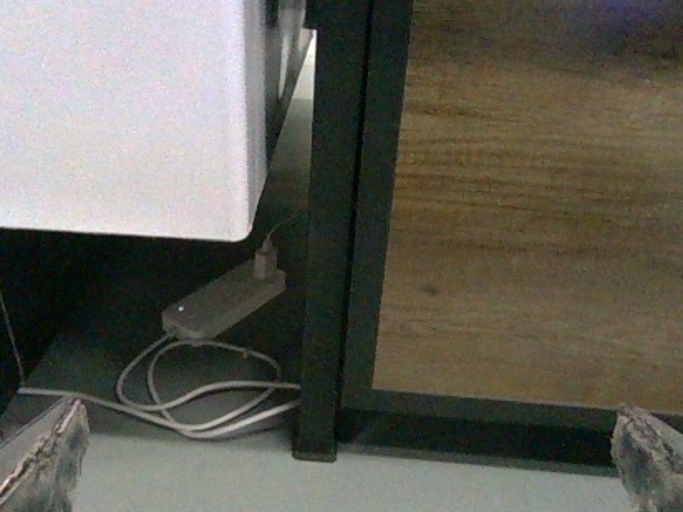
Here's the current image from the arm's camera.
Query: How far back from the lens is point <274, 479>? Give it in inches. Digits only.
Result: 30.5
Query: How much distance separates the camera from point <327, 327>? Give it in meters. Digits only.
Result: 0.682
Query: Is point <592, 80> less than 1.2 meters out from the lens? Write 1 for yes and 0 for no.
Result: 1
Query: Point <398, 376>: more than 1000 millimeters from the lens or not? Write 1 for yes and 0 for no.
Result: 0
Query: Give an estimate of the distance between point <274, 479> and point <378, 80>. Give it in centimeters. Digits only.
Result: 48.0
